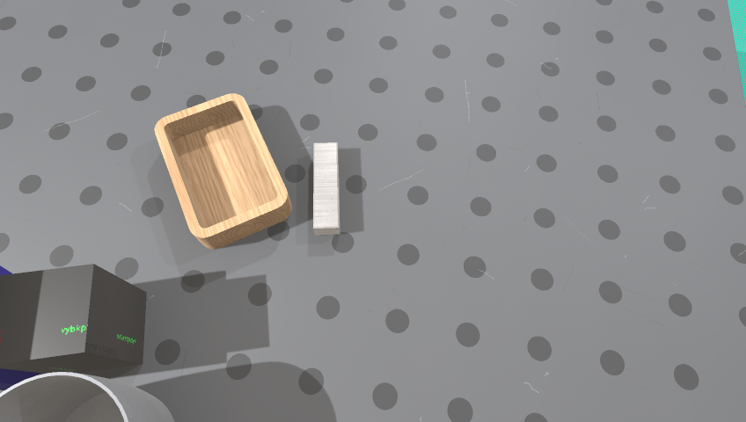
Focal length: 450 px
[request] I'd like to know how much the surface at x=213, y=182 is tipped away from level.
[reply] 0 deg
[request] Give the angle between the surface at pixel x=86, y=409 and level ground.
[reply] 1 deg
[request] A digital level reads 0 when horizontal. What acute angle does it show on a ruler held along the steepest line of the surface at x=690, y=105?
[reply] 0 deg
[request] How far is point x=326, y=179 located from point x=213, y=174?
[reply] 7.6 centimeters
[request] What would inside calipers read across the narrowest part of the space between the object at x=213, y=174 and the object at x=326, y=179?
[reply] 1.5 centimeters
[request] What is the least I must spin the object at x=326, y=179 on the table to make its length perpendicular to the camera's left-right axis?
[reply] 6 deg
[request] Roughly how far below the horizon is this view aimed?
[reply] 66 deg
